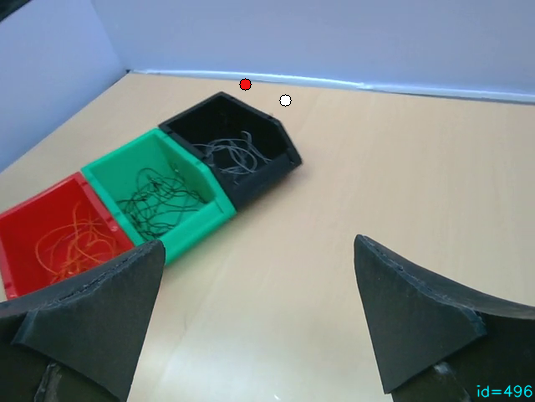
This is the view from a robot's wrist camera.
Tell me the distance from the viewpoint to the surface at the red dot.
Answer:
about 689 mm
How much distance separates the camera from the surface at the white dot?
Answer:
about 628 mm
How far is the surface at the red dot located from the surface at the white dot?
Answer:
about 115 mm
